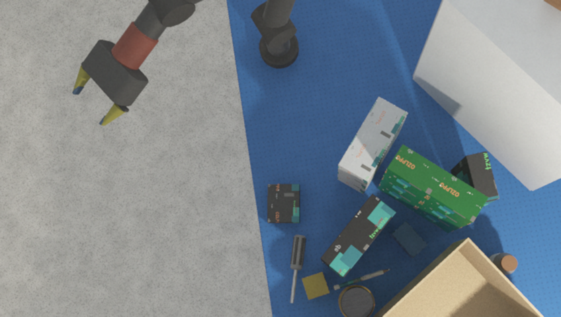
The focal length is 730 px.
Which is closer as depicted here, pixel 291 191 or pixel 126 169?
pixel 291 191

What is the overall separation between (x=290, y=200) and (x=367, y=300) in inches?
10.95

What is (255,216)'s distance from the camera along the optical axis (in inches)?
91.52

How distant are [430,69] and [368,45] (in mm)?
201

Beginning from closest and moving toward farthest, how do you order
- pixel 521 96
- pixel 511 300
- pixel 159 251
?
pixel 521 96 → pixel 511 300 → pixel 159 251

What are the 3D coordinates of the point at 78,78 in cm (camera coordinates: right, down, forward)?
(-36.7, -14.6, 132.5)

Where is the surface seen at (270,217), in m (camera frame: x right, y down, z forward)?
(-0.021, 0.123, 1.514)

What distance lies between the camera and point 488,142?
4.890 ft

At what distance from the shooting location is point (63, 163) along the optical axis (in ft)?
7.87

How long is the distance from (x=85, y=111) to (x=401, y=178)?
144.4cm

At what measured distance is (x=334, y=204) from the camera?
1538 millimetres

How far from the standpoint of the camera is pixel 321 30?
160.5 centimetres

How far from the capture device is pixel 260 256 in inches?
90.63

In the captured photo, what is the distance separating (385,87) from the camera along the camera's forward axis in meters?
1.57

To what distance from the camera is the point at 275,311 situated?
1509 millimetres

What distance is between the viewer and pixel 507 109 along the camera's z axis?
1275mm

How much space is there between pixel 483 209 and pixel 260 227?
46.4 centimetres

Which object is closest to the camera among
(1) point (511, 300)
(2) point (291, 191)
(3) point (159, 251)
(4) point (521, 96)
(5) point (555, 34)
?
(5) point (555, 34)

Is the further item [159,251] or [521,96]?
[159,251]

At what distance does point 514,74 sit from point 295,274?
2.026 feet

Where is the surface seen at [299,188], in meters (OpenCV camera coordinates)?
(0.039, 0.063, 1.520)

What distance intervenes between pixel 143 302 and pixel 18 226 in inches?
19.05
